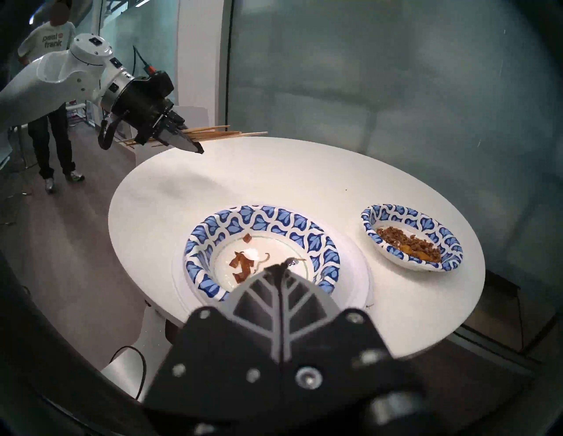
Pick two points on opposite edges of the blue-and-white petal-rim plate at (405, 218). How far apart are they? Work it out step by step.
Physical span ≈ 17.2 cm
Edge pixels: (361, 218), (462, 260)
Span in the image = √((462 - 361)² + (260 - 218)²) = 109 px
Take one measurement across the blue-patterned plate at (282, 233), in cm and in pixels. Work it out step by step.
Physical span ≈ 17.9 cm
Edge pixels: (183, 256), (335, 246)
Span in the image = √((335 - 183)² + (256 - 246)²) = 152 px
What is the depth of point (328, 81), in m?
0.925
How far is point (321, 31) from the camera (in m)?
0.848
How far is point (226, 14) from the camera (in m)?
1.035
